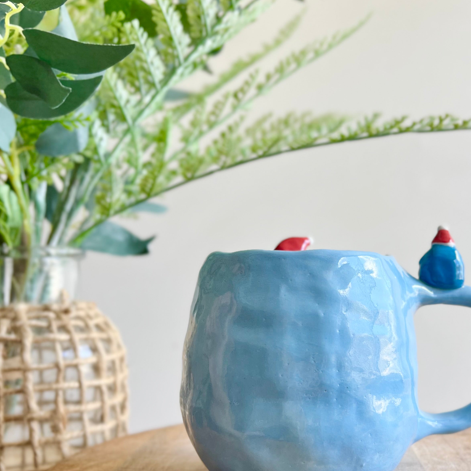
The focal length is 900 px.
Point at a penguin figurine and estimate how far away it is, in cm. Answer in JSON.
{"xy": [442, 263], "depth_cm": 36.4}
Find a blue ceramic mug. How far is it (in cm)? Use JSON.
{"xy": [316, 369], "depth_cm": 32.2}
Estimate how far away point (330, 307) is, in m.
0.329
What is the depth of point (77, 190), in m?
0.459
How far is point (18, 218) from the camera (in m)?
0.431
